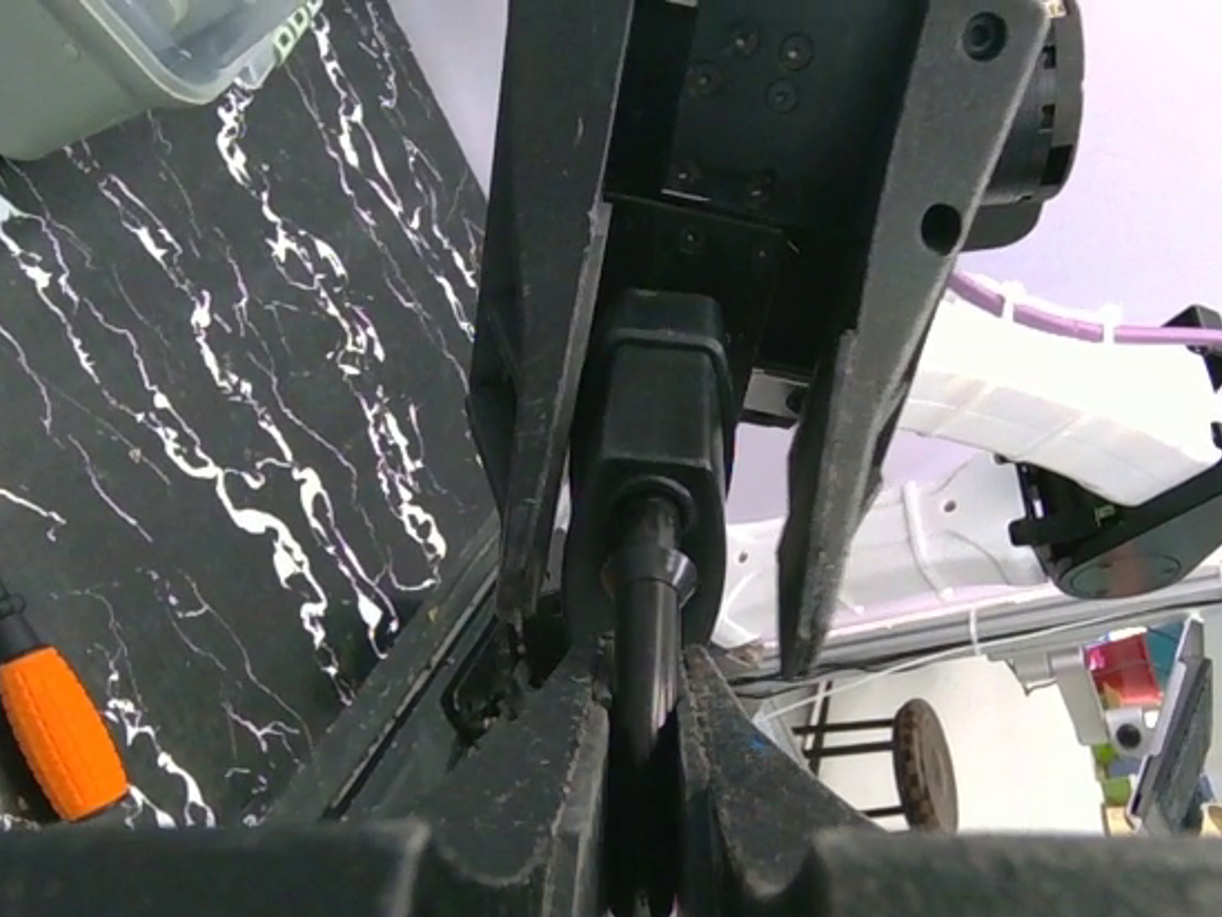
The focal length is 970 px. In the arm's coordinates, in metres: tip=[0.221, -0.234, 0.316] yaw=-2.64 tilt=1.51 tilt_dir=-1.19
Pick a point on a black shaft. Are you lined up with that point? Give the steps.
Black shaft: pixel (646, 584)
Where the gripper would land if lowered vertically: left of the image
Offset right in the image ≈ -0.016 m, ignoring height (the point only appears right of the landing spot because of the viewpoint)
Offset up in the image ≈ 0.002 m
Image right, in the arm's axes = (cos(yaw), sin(yaw)) = (cos(-2.64), sin(-2.64)) = (-0.877, -0.481)
Image up, in the arm's axes = (-sin(yaw), cos(yaw)) = (0.481, -0.877)
Move = offset right · image right + offset up · image up = -0.016 · (-0.877, -0.481) + 0.002 · (0.481, -0.877) = (0.015, 0.006) m
Target = tip + move = (0.221, -0.234) + (0.015, 0.006) = (0.236, -0.228) m
Length of the move = √(0.015² + 0.006²) = 0.016 m
Lined up (within 0.02 m)? 0.016 < 0.02, so yes
